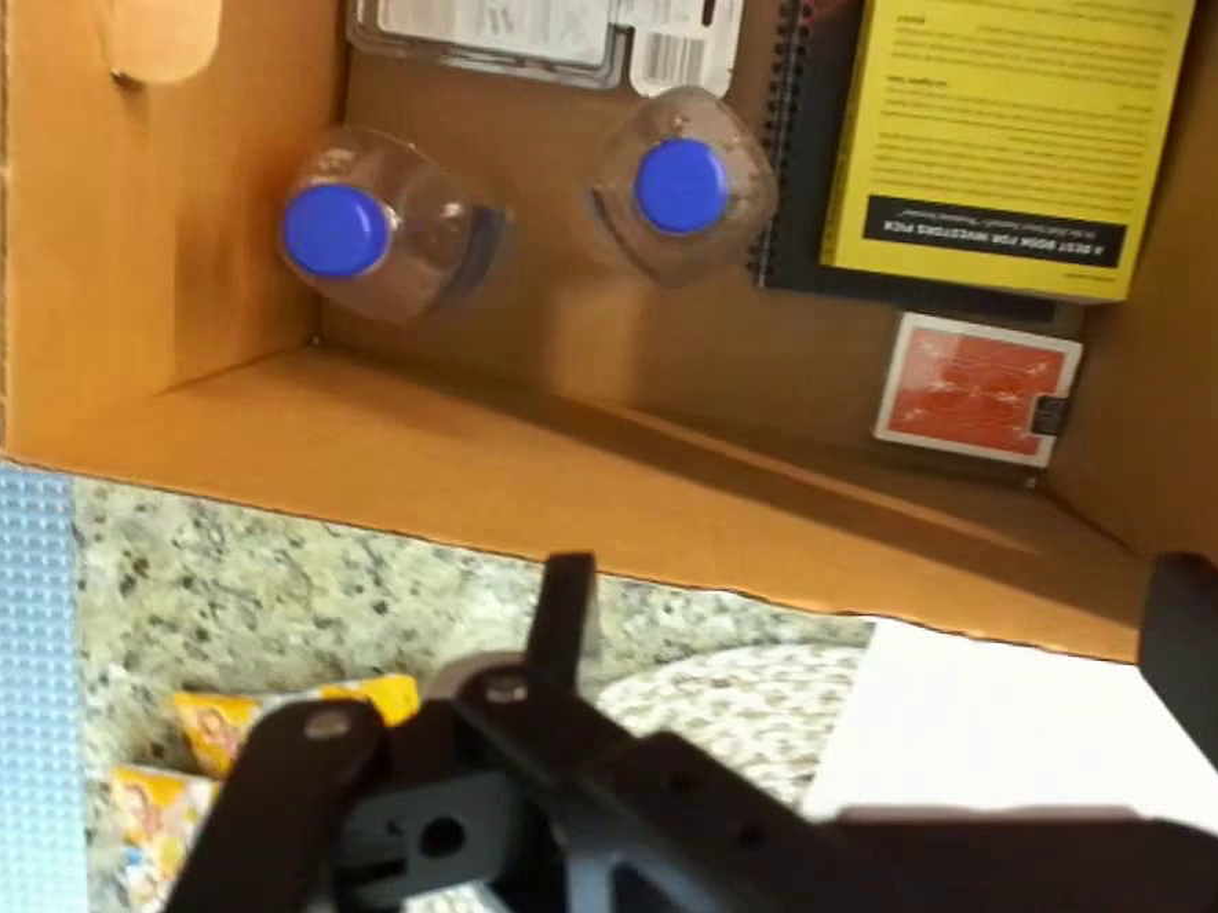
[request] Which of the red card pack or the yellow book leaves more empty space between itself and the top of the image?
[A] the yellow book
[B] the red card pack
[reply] B
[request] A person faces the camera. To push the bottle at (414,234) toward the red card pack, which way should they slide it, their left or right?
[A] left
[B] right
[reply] A
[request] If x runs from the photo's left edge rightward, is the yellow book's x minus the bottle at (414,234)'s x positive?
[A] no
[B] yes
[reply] B
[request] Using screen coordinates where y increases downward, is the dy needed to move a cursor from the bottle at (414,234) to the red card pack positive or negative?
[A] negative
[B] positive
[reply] B
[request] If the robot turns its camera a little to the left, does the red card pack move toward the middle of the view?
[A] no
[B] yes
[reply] A
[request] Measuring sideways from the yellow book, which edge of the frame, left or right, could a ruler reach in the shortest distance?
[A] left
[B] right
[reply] B
